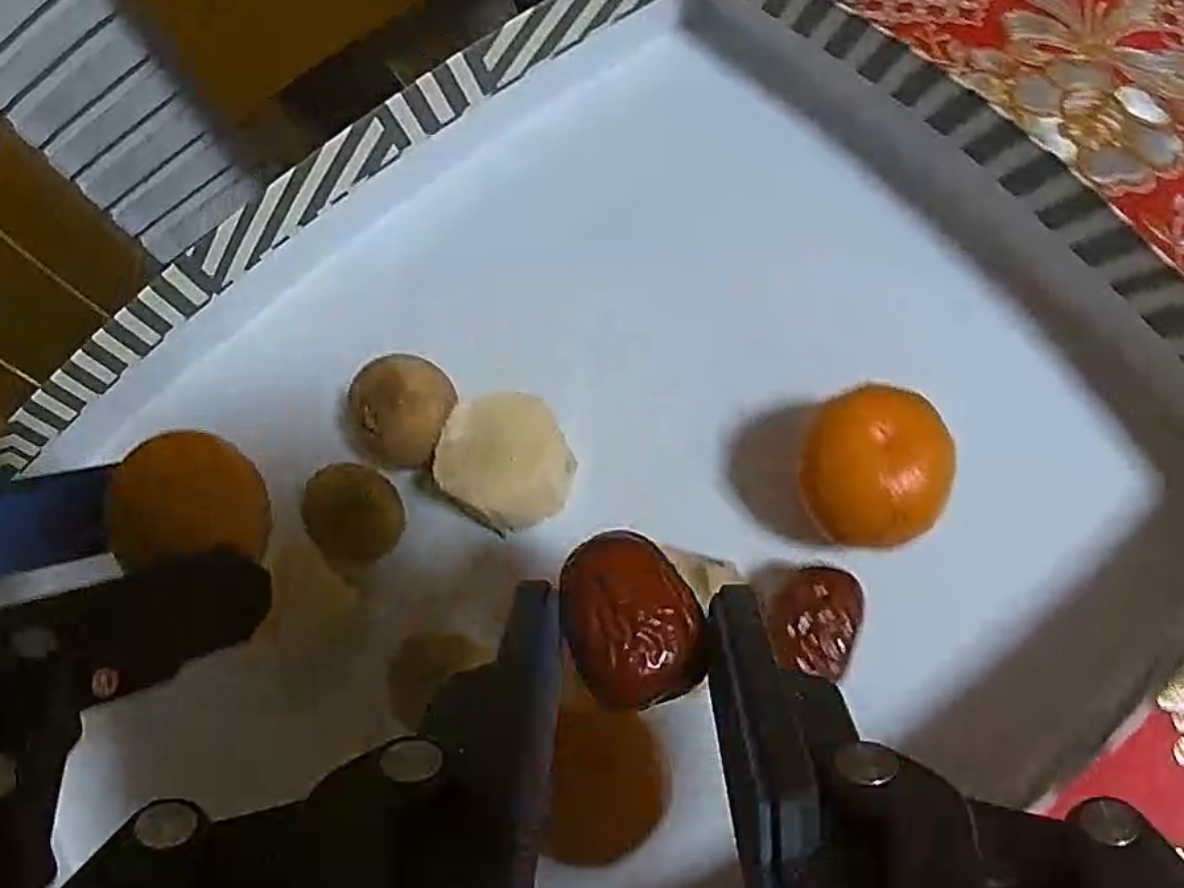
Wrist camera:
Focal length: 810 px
how wide the pale peeled fruit at 502,461 is?
A: 3 centimeters
B: 2 centimeters
Answer:
A
the orange at 875,461 or the white tray nearer to camera
A: the orange
B: the white tray
Answer:
A
Estimate the distance that separates the pale peeled fruit at 502,461 and the white tray at 721,215.
A: 5 centimeters
B: 9 centimeters
C: 2 centimeters
D: 16 centimeters
Answer:
B
